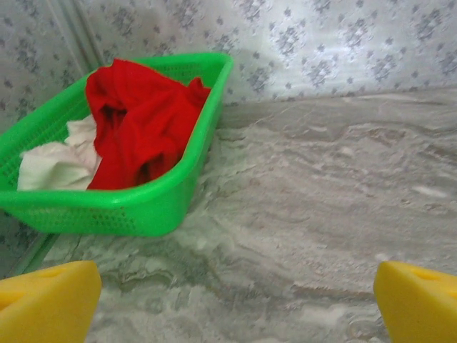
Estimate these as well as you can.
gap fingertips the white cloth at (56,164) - 31 centimeters
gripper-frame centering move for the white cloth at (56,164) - left 21 centimeters and down 6 centimeters
